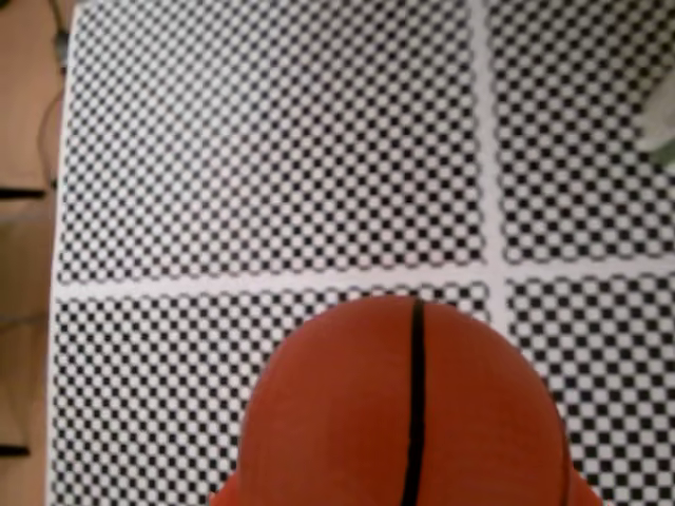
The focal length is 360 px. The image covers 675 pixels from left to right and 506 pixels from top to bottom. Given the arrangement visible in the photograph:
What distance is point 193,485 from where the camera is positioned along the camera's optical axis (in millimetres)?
214

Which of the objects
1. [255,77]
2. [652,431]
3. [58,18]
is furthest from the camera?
[58,18]

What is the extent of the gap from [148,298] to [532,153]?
0.779 feet

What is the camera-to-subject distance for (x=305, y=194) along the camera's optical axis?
215 millimetres

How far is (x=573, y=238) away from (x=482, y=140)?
0.07 m

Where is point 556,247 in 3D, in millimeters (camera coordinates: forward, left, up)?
(191, -115, 6)

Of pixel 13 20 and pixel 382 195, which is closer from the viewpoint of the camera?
pixel 382 195

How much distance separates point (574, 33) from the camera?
197mm

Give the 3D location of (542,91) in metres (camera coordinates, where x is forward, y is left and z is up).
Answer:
(0.198, -0.112, 0.090)

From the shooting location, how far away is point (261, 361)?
0.21 meters

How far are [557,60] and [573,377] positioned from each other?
0.553ft

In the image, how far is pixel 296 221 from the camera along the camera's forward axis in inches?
8.45

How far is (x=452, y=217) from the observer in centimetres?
20.1

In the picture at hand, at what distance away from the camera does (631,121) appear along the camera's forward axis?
0.19 m

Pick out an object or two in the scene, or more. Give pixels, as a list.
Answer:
- basketball (405, 411)

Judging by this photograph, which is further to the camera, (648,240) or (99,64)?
(99,64)

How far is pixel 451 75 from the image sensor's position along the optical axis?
8.09 inches

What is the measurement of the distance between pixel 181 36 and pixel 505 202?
0.23 meters
